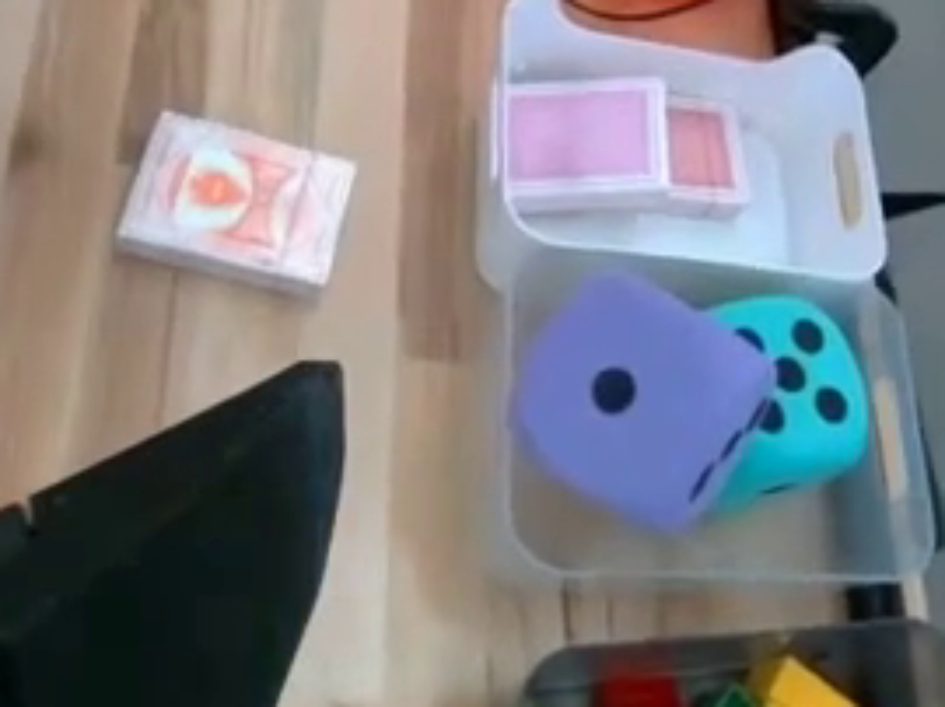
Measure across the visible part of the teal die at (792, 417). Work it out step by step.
Physical size ≈ 8.5 cm
Edge pixels: (792, 299), (792, 488)
Size in the image = 488 − 299 = 189 px
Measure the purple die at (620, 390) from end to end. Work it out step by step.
Physical size ≈ 8.6 cm
Edge pixels: (532, 343), (735, 453)
Size in the image = √((735 − 532)² + (453 − 343)²) = 231 px
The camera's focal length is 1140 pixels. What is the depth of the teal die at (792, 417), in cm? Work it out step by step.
Depth = focal length × physical size / size in the image = 1140 × 8.5 / 189 = 51.3 cm
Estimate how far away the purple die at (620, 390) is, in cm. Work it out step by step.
Depth = focal length × physical size / size in the image = 1140 × 8.6 / 231 = 42.4 cm
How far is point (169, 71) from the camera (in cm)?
55.3
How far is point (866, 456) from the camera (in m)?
0.543
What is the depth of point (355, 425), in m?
0.512
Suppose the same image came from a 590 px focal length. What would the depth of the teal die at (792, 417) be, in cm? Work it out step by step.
Depth = focal length × physical size / size in the image = 590 × 8.5 / 189 = 26.5 cm
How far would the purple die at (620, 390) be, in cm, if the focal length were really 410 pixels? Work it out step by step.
Depth = focal length × physical size / size in the image = 410 × 8.6 / 231 = 15.3 cm
